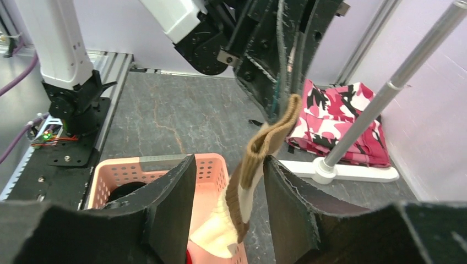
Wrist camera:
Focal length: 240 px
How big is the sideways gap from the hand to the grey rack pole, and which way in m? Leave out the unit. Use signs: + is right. 0.259
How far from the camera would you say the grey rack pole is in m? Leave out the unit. 0.278
